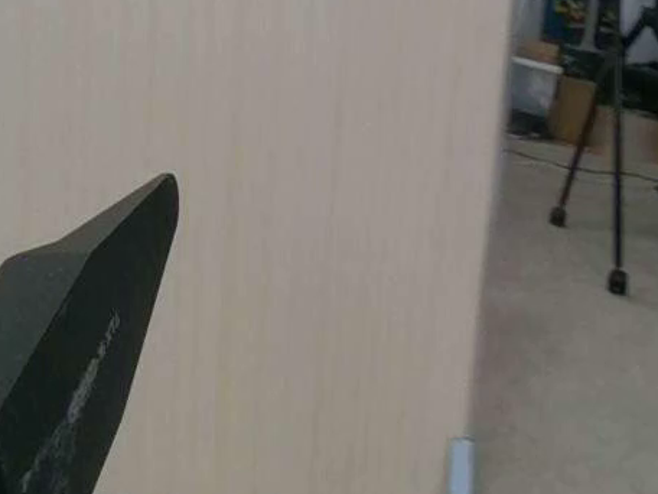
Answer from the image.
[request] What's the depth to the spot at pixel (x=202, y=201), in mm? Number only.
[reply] 824
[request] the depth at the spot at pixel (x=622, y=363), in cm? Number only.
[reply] 148.2
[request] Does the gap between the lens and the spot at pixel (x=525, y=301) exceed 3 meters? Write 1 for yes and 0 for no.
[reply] 0
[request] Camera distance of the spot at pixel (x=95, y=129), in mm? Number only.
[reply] 787
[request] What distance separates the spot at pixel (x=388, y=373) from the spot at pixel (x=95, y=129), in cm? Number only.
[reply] 41.7
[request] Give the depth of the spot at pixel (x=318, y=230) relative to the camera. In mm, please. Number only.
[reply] 841
